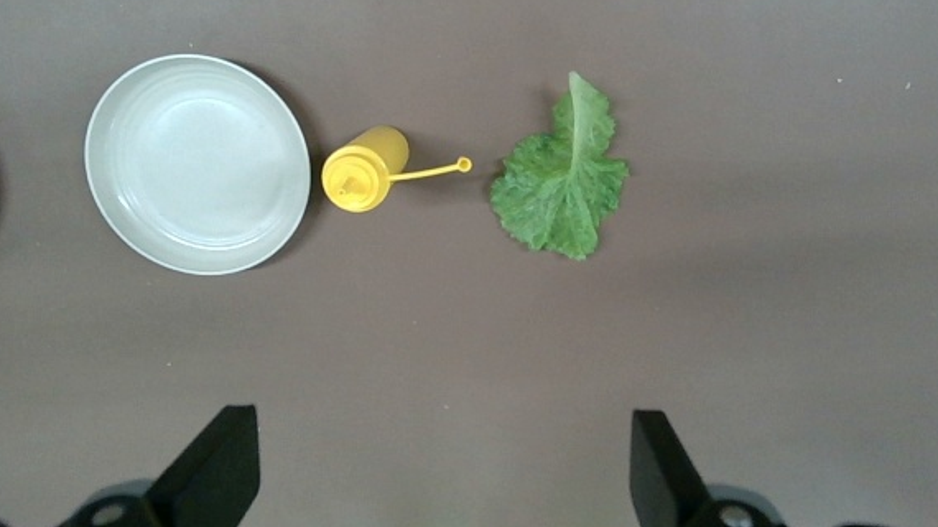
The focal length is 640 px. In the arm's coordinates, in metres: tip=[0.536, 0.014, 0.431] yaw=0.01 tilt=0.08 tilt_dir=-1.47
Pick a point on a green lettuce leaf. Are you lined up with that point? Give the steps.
Green lettuce leaf: pixel (563, 185)
Where the gripper would land: (472, 165)
Offset right in the picture: about 0.082 m
Offset up in the picture: about -0.015 m
Picture right, in the arm's axes = (cos(yaw), sin(yaw)) = (cos(0.01), sin(0.01)) = (1.000, 0.010)
Picture up, in the arm's axes = (-sin(yaw), cos(yaw)) = (-0.010, 1.000)
Move = offset right * picture right + offset up * picture up = 0.082 * (1.000, 0.010) + (-0.015) * (-0.010, 1.000) = (0.082, -0.014) m
Goal = tip + move = (0.536, 0.014) + (0.082, -0.014) = (0.618, 0.000) m
Distance to move = sqrt(0.082^2 + (-0.014)^2) = 0.083 m
Lined up (within 0.02 m)? 0.083 >= 0.02, so no
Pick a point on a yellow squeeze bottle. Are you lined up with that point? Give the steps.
Yellow squeeze bottle: pixel (361, 178)
Where the gripper would land: (472, 165)
Offset right in the picture: about -0.074 m
Offset up in the picture: about 0.016 m (as if seen from straight overhead; perspective puts the point's pixel below the landing spot)
Picture right, in the arm's axes = (cos(yaw), sin(yaw)) = (cos(0.01), sin(0.01)) = (1.000, 0.010)
Picture up, in the arm's axes = (-sin(yaw), cos(yaw)) = (-0.010, 1.000)
Move = offset right * picture right + offset up * picture up = -0.074 * (1.000, 0.010) + 0.016 * (-0.010, 1.000) = (-0.074, 0.015) m
Goal = tip + move = (0.536, 0.014) + (-0.074, 0.015) = (0.462, 0.029) m
Distance to move = sqrt((-0.074)^2 + 0.015^2) = 0.076 m
Lined up (within 0.02 m)? 0.076 >= 0.02, so no
